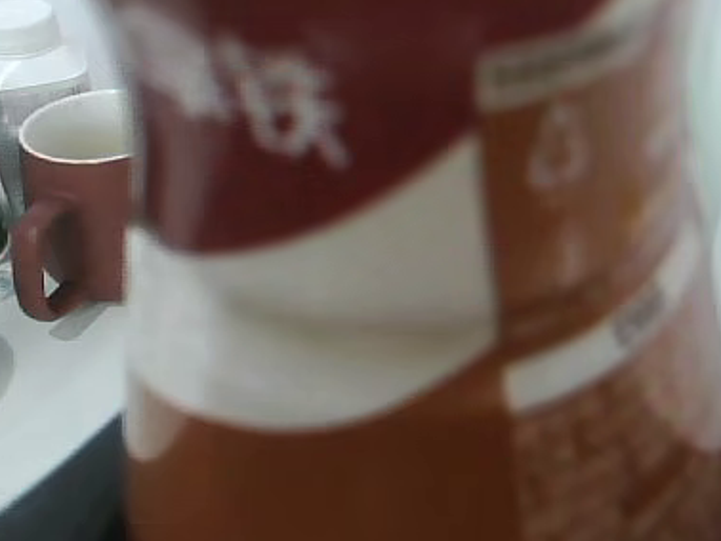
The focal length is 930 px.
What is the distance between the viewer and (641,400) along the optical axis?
0.07m

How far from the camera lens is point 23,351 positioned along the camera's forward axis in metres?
0.55

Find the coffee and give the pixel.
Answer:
[432, 296]

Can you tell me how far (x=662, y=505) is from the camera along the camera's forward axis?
0.07 m

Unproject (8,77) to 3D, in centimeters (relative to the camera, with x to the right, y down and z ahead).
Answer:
(-20.4, -11.4, 57.0)

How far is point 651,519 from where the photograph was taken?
0.07 m

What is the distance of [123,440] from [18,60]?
531mm

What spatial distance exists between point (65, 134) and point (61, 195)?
0.05 m

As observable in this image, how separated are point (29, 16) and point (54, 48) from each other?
0.02 metres

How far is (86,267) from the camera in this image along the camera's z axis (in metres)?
0.56

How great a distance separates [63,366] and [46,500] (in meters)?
0.46

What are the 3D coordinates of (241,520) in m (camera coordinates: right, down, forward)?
(-0.009, 0.018, 0.070)

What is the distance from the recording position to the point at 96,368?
52.5cm

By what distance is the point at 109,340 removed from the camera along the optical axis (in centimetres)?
54.3

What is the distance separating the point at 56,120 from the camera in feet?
1.83
